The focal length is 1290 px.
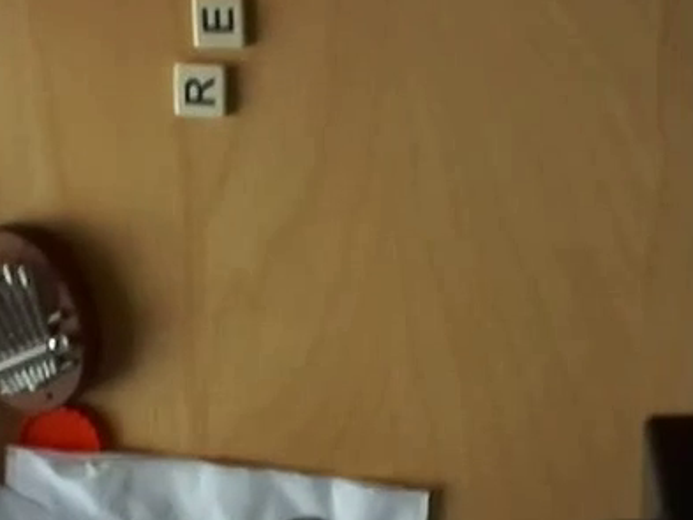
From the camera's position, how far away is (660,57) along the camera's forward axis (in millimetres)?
465

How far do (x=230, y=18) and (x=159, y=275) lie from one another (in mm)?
101

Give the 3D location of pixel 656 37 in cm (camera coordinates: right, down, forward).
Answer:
(11.2, -8.1, 46.4)

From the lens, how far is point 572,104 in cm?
47.3

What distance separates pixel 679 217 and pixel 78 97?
0.228m

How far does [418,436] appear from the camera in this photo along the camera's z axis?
19.84 inches

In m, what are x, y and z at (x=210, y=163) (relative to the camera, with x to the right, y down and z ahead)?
(-0.049, -0.036, 0.501)

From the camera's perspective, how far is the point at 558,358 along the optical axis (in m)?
0.489

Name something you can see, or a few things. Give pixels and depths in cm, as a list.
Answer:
- kalimba (11,316): 50.1 cm

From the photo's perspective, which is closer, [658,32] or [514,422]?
[658,32]

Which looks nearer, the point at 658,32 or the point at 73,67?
the point at 658,32

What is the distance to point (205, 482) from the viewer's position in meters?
0.517

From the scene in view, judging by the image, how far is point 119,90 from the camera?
19.79 inches

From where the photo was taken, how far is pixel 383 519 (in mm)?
508

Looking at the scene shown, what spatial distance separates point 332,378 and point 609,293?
0.112 metres

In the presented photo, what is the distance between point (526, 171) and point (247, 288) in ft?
0.379

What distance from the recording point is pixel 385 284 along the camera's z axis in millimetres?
497
